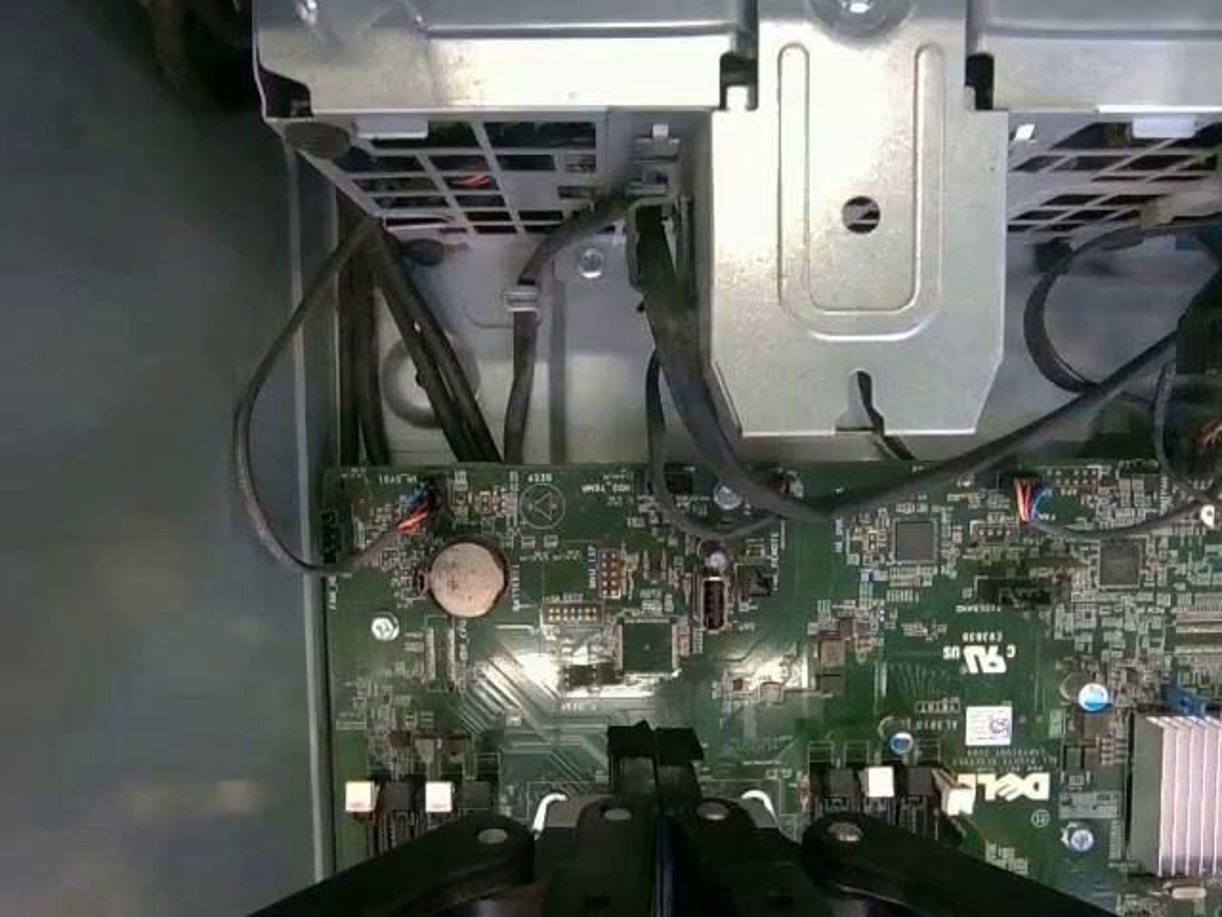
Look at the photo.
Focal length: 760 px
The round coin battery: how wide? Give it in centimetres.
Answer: 2.2cm
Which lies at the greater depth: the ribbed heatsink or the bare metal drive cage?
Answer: the ribbed heatsink
